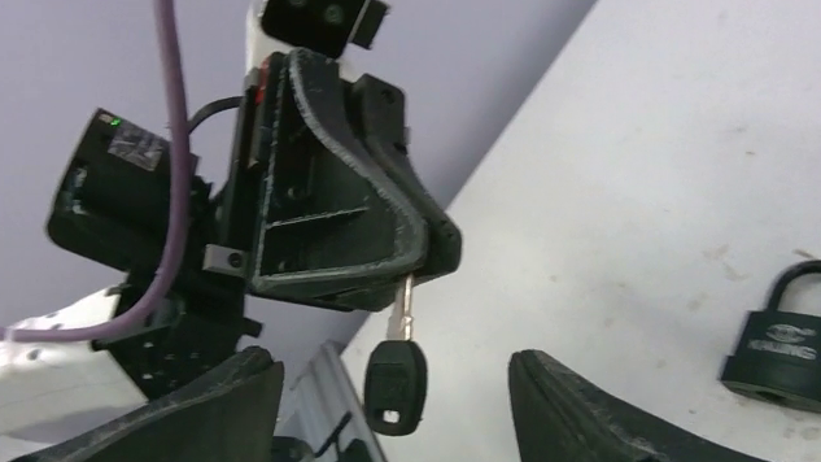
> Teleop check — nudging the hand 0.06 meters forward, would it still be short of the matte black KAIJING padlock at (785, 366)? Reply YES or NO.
YES.
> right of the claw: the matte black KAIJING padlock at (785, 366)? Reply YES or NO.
YES.
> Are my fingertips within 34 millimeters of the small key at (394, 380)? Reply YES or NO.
YES.
